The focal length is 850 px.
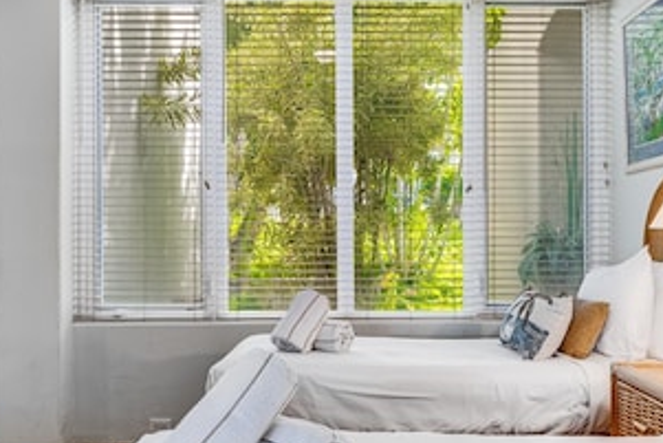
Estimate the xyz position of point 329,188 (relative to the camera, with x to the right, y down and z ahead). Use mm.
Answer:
(-10, -181, 4656)

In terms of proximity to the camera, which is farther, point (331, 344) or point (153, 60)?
point (153, 60)

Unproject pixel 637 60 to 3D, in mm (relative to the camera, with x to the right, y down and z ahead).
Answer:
(1509, -793, 4150)

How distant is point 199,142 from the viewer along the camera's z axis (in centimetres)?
464

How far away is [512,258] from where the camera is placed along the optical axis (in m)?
4.67

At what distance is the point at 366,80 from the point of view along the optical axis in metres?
4.65

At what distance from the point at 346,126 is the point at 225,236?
0.89m

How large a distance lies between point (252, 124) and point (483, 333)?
1.68m

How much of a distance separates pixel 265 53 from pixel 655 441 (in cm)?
312

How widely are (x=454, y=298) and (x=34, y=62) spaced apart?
99.2 inches

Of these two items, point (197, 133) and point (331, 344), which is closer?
point (331, 344)

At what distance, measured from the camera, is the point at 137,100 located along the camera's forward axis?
4.67 meters

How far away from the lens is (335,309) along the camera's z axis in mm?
4654

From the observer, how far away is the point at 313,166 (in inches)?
183

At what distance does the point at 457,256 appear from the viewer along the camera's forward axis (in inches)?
184

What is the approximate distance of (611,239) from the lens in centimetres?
462

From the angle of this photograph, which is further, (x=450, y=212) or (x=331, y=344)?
(x=450, y=212)

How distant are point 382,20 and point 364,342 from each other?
1.78 m

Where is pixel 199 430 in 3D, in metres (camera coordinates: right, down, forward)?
(-0.25, 0.39, 1.63)

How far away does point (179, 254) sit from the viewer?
4645mm

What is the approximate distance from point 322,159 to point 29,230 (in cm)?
155
